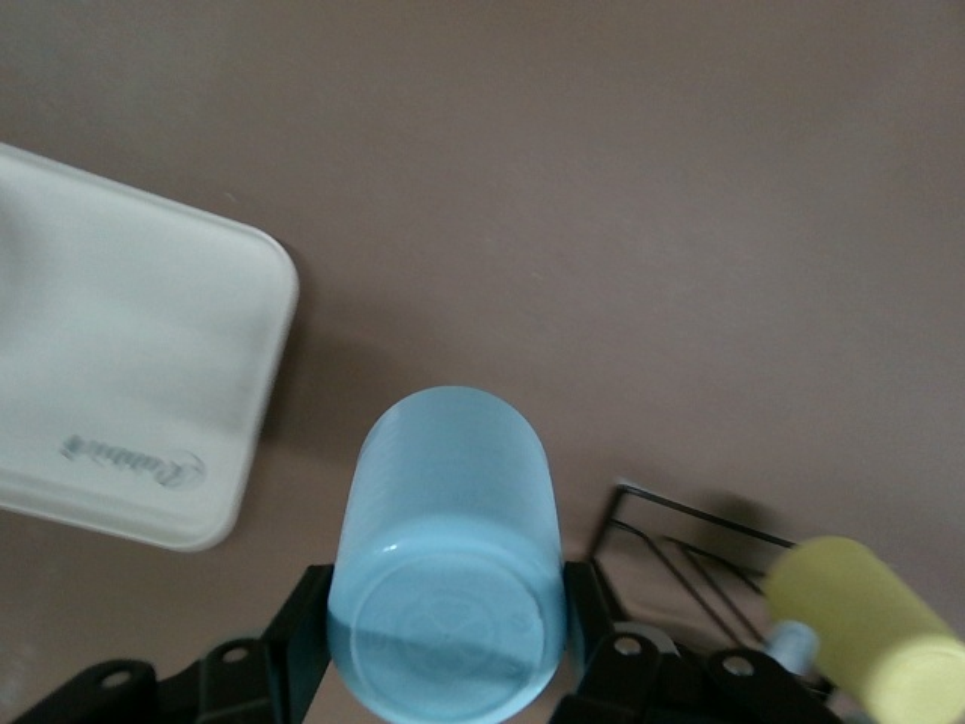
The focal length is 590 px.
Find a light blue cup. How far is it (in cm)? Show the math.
Location: (447, 602)
Edge pixels: (338, 555), (560, 555)
Apparent span = 560 − 338 = 222 px
Actual span ≈ 5.3 cm
Depth = focal length × actual span / apparent span = 590 × 5.3 / 222 = 14.1 cm
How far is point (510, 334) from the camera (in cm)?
39.1
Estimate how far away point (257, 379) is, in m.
0.379
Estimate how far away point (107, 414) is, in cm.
37.4
